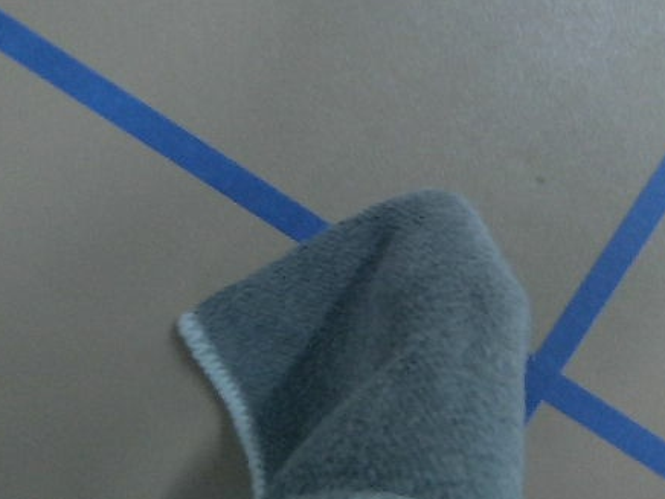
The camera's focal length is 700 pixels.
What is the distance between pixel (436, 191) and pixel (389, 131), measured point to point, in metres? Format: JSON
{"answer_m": 0.02}
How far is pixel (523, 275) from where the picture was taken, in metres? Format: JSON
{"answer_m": 0.22}
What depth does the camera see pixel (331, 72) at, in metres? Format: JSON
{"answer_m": 0.21}
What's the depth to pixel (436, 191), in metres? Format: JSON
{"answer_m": 0.21}
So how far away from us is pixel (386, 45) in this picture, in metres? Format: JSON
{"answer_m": 0.21}
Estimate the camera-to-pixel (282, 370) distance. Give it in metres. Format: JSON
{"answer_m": 0.21}
